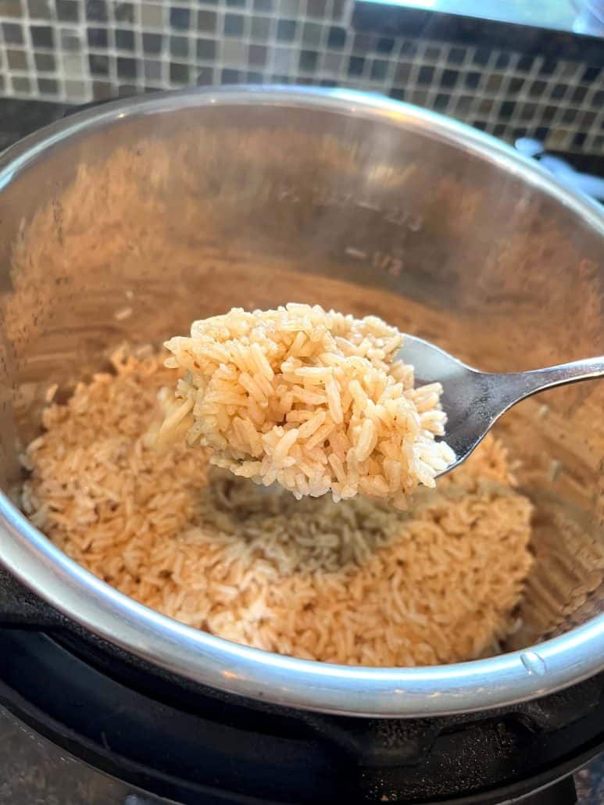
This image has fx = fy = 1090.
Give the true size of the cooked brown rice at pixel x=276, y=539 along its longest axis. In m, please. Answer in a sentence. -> It's 0.175 m long.
